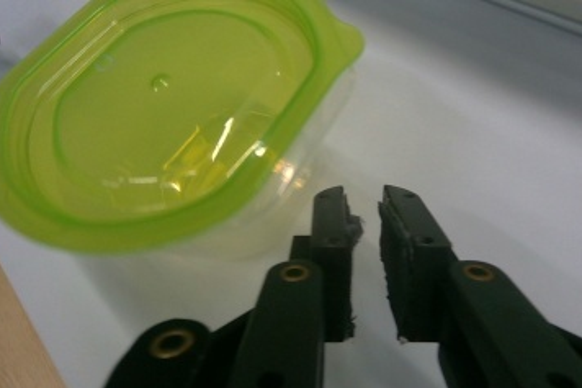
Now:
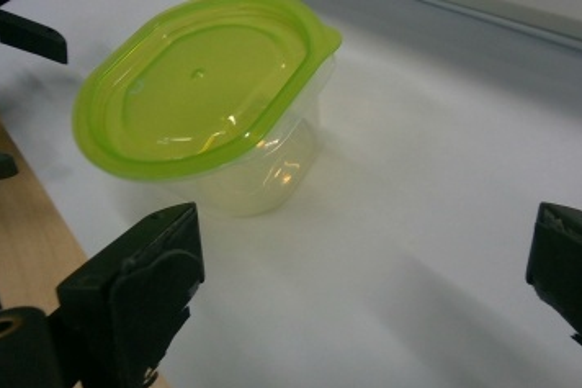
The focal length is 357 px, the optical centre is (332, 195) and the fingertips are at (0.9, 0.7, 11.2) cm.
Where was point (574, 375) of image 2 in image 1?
out of view
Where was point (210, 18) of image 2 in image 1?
[175, 0]
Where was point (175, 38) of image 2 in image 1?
[128, 26]
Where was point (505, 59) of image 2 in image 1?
[536, 62]
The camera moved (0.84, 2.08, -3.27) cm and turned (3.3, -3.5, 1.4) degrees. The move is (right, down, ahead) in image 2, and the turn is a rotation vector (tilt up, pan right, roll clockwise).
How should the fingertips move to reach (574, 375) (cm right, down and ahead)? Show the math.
Same point in image 1: out of view, so can't triangulate
Depth by eye ≈ 11.9 cm
Right of the camera ≈ 8.2 cm
Down from the camera ≈ 6.1 cm
Offset = (right, down, depth) − fingertips = (8.2, 6.1, 11.9) − (0.9, 0.7, 11.2) = (7.3, 5.4, 0.7) cm
If I closed now, would that point be between the fingertips? no
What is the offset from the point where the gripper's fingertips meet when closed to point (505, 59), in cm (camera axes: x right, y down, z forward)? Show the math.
Same point in image 1: (536, 62)
Lens distortion: small
With the camera's turn undone = (536, 62) rotated by (-3.3, 3.5, -1.4) degrees = (558, 75)
Parallax in x = 558 − 505 = 53 px
Pixels from centre = 558 − 332 = 226 px
Depth = (focal length × move right − pixels from centre × move ahead) ÷ parallax = (357 × 0.84 − 226 × (-3.27)) ÷ 53 = (299.88 − (-739.02)) ÷ 53 = 1038.9 ÷ 53 = 19.6 cm
Right of the camera = (x − centre x) × depth ÷ focal length = (505 − 332) × 19.6 ÷ 357 = 9.5 cm
Down from the camera = (y − centre y) × depth ÷ focal length = (59 − 195) × 19.6 ÷ 357 = -7.5 cm
Offset = (right, down, depth) − fingertips = (9.5, -7.5, 19.6) − (0.9, 0.7, 11.2) = (8.6, -8.2, 8.4) cm
If I closed now, would that point be between the fingertips? no
